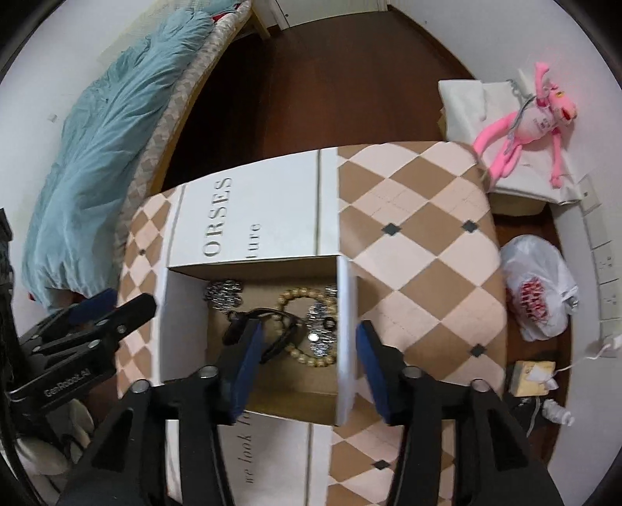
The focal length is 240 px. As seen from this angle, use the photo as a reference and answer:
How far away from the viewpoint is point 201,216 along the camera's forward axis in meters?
0.31

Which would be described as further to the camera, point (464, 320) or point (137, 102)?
point (137, 102)

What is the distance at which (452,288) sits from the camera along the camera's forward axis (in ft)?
0.63

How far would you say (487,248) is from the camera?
0.19 m

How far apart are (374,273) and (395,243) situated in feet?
0.12

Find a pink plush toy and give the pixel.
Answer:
(533, 121)

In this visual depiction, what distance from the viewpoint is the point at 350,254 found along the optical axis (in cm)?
23.1

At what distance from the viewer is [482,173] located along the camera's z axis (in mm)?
277

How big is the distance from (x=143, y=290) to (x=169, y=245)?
89 mm

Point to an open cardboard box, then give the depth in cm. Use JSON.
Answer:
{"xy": [183, 327], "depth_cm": 22.4}

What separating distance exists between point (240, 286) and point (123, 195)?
1.352 ft

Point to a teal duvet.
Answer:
[101,156]

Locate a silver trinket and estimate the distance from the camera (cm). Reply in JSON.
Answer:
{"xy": [320, 331], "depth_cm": 21.8}

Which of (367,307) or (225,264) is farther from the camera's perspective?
(367,307)

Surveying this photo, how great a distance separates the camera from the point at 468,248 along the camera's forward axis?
0.19 metres

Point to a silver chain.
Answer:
[224, 295]

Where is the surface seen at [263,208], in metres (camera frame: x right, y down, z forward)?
(-0.054, -0.067, 0.276)

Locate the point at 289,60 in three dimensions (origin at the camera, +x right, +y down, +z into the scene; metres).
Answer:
(-0.120, -1.248, 1.070)

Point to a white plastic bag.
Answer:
[539,288]

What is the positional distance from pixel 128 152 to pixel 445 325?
65.2cm

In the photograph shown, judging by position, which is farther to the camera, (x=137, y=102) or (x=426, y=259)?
(x=137, y=102)

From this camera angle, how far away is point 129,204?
420mm

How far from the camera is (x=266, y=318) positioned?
0.786ft
